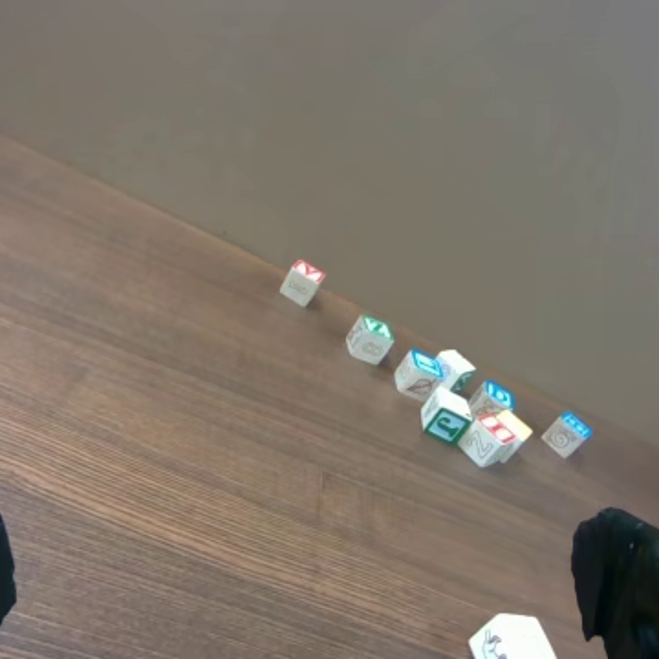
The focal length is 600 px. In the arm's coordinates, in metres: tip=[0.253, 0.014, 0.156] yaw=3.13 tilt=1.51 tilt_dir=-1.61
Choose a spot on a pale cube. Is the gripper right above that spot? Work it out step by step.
Pale cube: at (418, 372)
Where the gripper would land: below the image
Gap right in the image ~ 0.185 m
Gap up in the image ~ 0.367 m
Image right, in the arm's axes = (cos(yaw), sin(yaw)) = (cos(3.13), sin(3.13)) = (-1.000, 0.012)
Image up, in the arm's axes = (-sin(yaw), cos(yaw)) = (-0.012, -1.000)
Move = gap right * image right + gap up * image up = 0.185 * (-1.000, 0.012) + 0.367 * (-0.012, -1.000) = (-0.189, -0.365) m
Target = tip + move = (0.253, 0.014) + (-0.189, -0.365) = (0.064, -0.351) m
Length of the move = sqrt((-0.189)**2 + (-0.365)**2) = 0.411 m
Lined up (within 0.02 m)? 0.411 >= 0.02, so no
